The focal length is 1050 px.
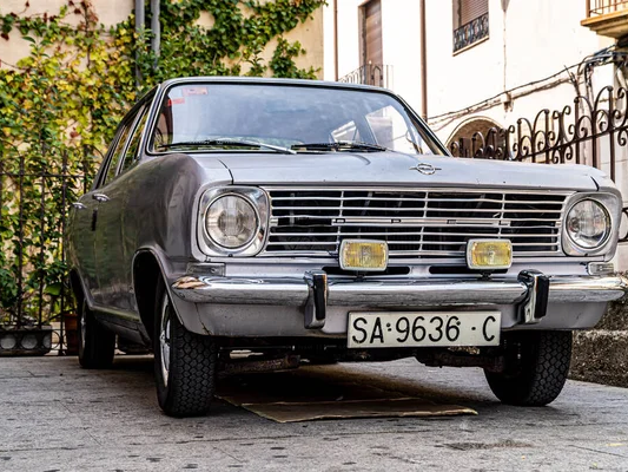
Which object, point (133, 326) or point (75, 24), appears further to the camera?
point (75, 24)

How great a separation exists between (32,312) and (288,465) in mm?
7023

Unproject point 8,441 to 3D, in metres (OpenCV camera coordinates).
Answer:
(-1.17, 0.79, 4.03)

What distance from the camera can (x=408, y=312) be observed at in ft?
13.9

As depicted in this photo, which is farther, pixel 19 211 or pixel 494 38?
pixel 494 38

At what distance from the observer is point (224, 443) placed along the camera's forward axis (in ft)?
12.8

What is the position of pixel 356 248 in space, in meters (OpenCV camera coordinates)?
(0.17, 0.05, 4.17)

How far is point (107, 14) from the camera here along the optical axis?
39.5ft

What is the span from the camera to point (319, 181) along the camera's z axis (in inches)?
164

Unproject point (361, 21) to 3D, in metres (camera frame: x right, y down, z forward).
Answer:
(1.12, -5.06, 24.74)

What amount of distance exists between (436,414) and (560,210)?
1.05m

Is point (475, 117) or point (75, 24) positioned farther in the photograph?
point (475, 117)

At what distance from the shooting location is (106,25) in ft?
39.3

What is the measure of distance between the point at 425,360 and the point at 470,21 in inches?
651

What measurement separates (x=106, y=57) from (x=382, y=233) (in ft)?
27.0

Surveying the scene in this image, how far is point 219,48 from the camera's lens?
40.5ft

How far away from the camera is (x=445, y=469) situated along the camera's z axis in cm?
337

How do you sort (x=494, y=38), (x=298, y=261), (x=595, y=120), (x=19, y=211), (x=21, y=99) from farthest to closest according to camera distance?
(x=494, y=38) → (x=21, y=99) → (x=19, y=211) → (x=595, y=120) → (x=298, y=261)

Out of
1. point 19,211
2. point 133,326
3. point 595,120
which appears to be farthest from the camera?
point 19,211

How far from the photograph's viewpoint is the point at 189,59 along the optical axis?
12217 millimetres

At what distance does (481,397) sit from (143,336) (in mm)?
1810

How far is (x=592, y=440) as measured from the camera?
3.97 metres

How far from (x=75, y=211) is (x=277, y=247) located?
10.2ft
